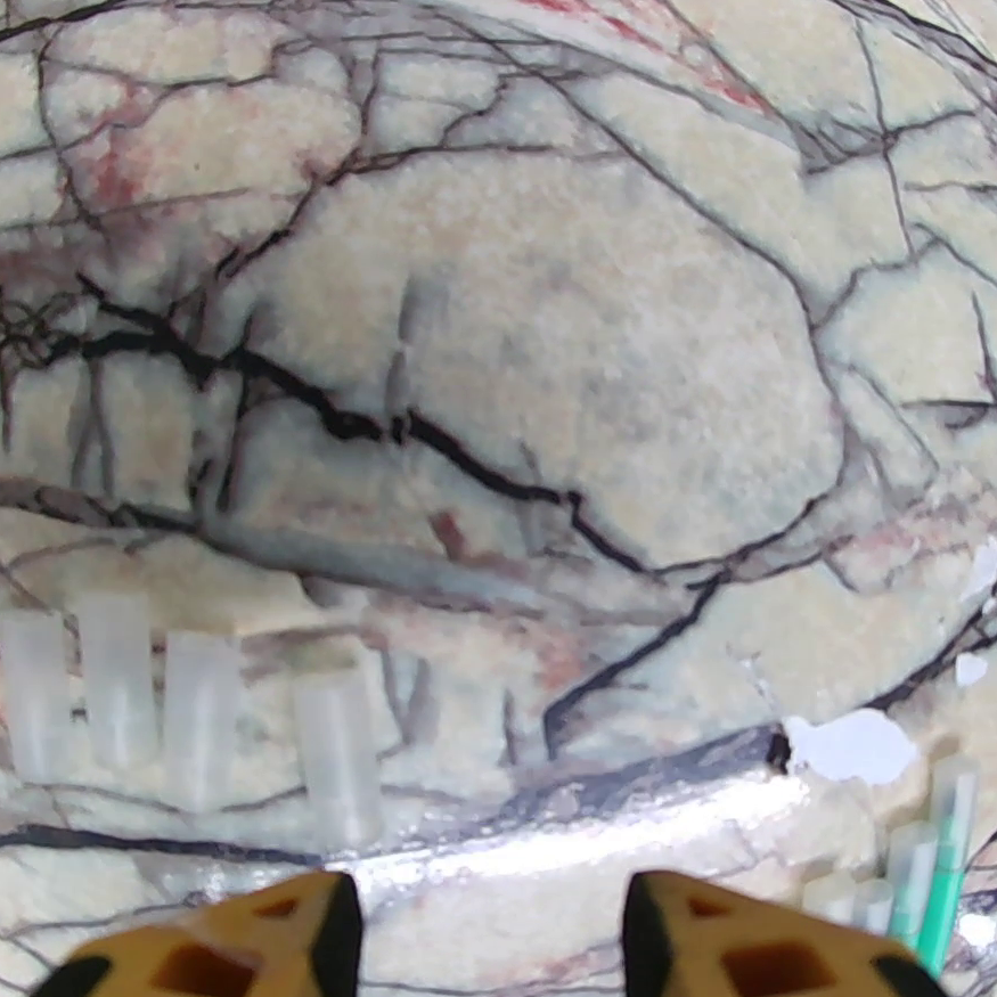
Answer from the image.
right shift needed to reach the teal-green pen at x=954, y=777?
Yes.
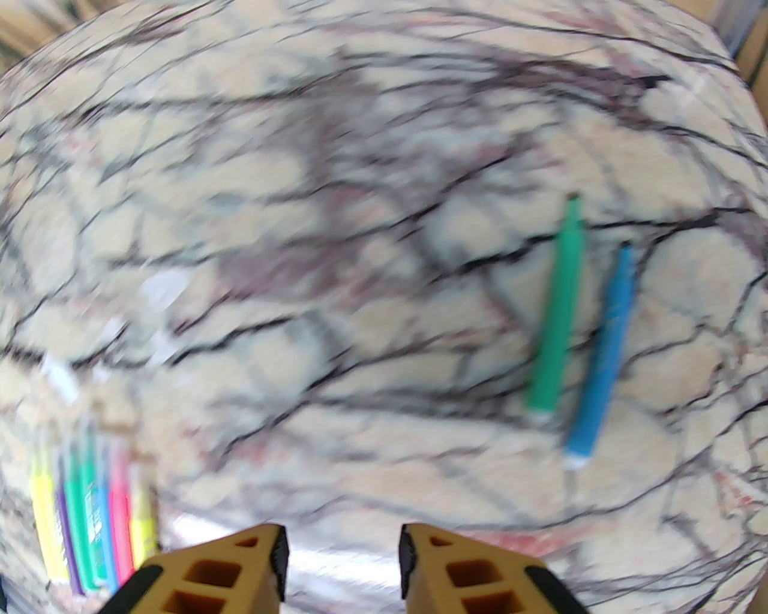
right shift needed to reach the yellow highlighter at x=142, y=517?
No.
